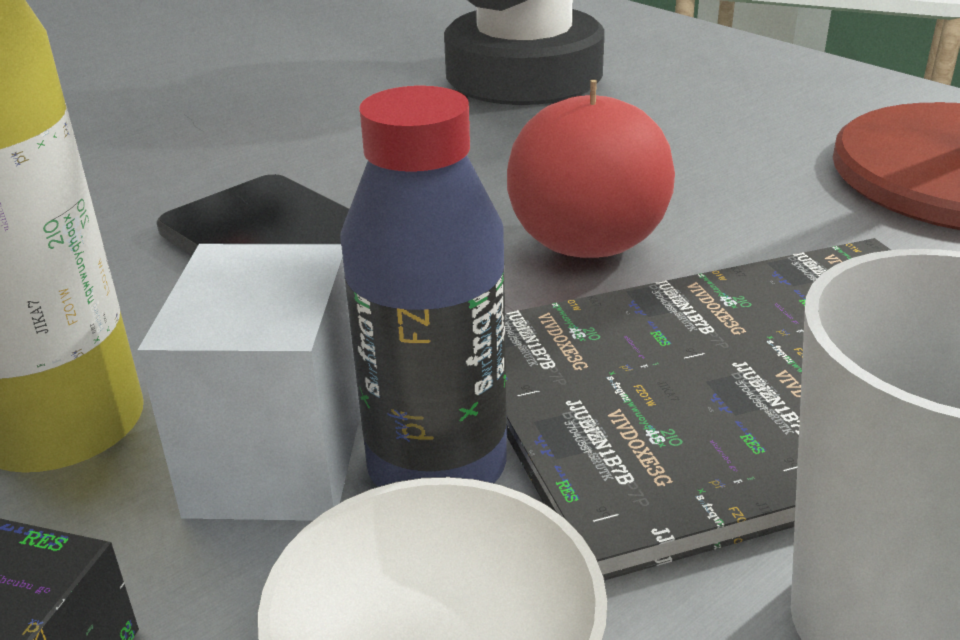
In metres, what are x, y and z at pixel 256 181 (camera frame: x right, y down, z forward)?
(-0.115, -0.071, 0.514)

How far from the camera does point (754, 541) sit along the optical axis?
12.09 inches

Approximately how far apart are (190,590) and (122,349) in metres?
0.10

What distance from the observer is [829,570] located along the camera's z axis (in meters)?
0.25

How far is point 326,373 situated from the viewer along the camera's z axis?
304 millimetres

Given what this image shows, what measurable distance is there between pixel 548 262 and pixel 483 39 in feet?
0.72

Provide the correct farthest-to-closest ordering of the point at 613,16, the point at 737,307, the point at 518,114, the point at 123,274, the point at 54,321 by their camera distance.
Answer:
1. the point at 613,16
2. the point at 518,114
3. the point at 123,274
4. the point at 737,307
5. the point at 54,321

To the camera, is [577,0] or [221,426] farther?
[577,0]

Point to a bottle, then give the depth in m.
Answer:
(426, 294), 0.280 m

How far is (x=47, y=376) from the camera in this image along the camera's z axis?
0.33 meters

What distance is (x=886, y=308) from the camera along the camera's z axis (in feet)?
0.85

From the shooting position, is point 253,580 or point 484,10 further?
point 484,10

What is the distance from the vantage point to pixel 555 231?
428mm

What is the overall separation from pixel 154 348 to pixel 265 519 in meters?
0.07

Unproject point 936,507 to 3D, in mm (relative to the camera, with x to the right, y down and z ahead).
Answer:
(98, 40, 215)

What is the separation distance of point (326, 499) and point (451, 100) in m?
0.13

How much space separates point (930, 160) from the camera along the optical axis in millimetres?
501

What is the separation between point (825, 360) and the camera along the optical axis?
221 millimetres
